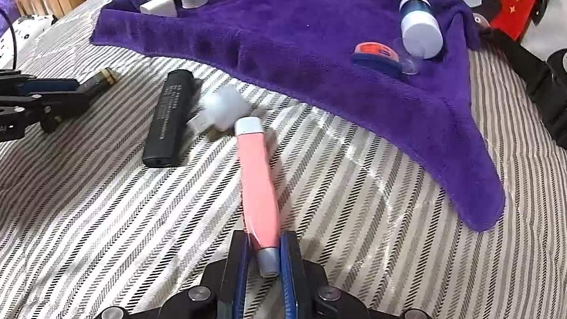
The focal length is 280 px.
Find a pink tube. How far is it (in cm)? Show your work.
Pixel: (259, 198)
Opposite edges: (242, 198), (275, 195)
Span in the image = √((275 - 242)² + (198 - 195)²) = 33 px
Physical span ≈ 1.6 cm
Distance from the camera = focal length · physical span / span in the image = 280 · 1.6 / 33 = 13.6 cm
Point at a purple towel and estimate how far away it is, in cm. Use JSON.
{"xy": [287, 51], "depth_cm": 15.4}
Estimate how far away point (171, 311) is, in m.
0.068
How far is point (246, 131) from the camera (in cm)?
15.1
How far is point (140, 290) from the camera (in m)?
0.116
